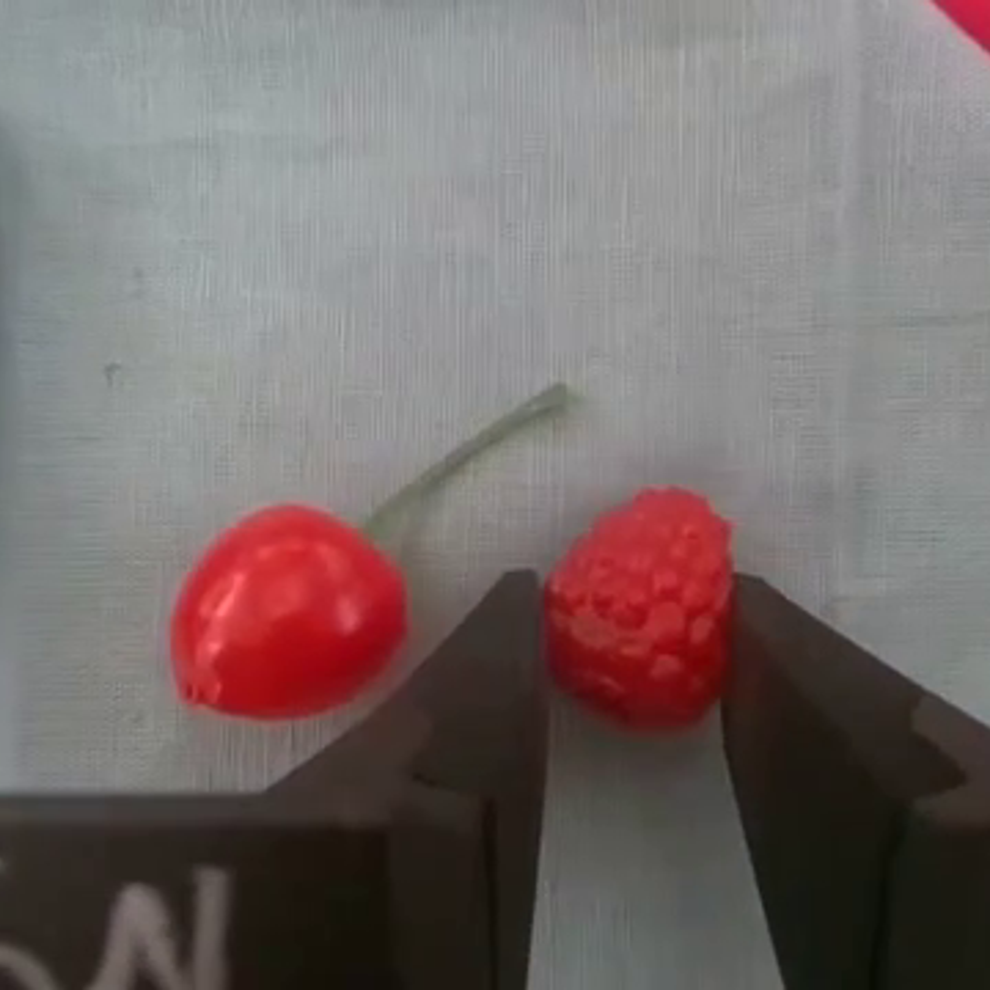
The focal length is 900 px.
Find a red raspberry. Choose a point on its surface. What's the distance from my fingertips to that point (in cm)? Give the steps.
Where the fingertips would meet: at (630, 642), depth ~ 10.9 cm
Red raspberry: at (639, 589), depth ~ 9.8 cm
Forward = object depth - fingertip depth = 9.8 - 10.9 = -1.1 cm
Right of the fingertips ~ 0.0 cm
Down from the fingertips ~ -0.8 cm
Total distance = sqrt(forward**2 + right**2 + down**2) = sqrt((-1.1)**2 + 0.0**2 + (-0.8)**2) = 1.4 cm
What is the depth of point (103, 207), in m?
0.116
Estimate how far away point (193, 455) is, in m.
0.113
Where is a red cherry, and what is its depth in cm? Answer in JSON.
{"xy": [290, 620], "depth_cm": 9.2}
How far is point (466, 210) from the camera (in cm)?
11.6
